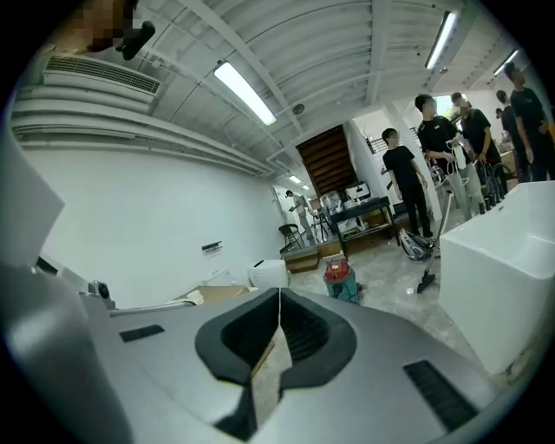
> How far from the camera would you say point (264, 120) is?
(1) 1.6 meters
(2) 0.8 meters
(1)
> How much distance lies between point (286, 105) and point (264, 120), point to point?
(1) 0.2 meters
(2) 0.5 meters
(2)
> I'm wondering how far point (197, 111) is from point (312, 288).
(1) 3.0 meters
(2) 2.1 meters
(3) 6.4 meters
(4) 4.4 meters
(1)
